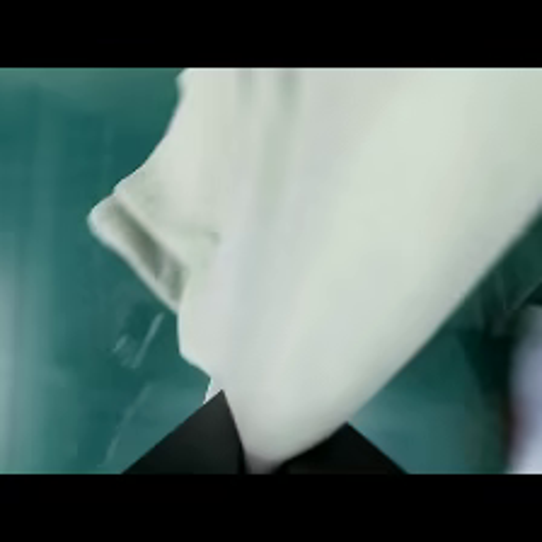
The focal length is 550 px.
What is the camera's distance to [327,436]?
0.119 meters

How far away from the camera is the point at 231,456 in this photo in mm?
118

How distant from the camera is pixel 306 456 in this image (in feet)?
0.370
